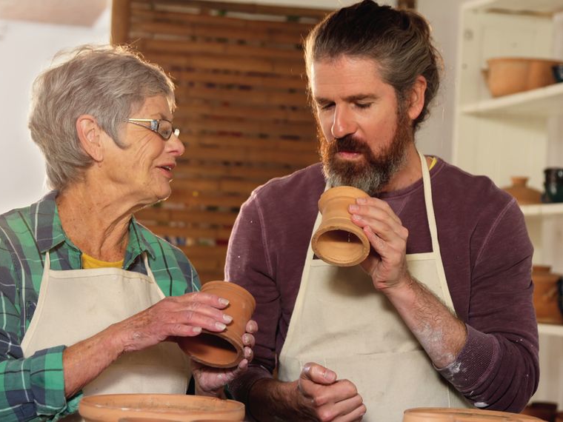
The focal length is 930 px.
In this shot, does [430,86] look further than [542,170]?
No

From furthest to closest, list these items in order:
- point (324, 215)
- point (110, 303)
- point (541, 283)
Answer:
point (541, 283)
point (110, 303)
point (324, 215)

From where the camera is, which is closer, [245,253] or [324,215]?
[324,215]

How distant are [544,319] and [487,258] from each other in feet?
4.40

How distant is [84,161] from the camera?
78.7 inches

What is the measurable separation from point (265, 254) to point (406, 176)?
0.37 metres

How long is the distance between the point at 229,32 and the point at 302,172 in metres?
2.26

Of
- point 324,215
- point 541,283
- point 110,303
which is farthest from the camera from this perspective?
point 541,283

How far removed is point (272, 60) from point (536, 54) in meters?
1.24

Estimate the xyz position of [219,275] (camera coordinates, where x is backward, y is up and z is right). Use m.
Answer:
(-4.41, -0.31, -0.29)

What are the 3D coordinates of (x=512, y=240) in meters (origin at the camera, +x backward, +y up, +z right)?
(-2.02, -0.07, 0.50)

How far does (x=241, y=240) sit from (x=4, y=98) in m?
6.03

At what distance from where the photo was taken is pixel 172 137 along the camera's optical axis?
2059mm

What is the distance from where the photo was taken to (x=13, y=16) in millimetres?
7511

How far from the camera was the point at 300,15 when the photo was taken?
4351mm

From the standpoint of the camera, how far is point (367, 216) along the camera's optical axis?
1.61 meters

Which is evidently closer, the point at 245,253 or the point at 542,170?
the point at 245,253

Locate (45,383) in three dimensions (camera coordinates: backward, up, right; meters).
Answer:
(-1.66, -0.31, -0.42)

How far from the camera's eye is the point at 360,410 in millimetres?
1639

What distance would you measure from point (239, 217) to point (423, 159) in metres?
0.45

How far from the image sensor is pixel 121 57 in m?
2.04

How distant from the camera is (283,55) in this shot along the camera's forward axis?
4348mm

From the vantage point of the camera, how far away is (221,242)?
4372 mm
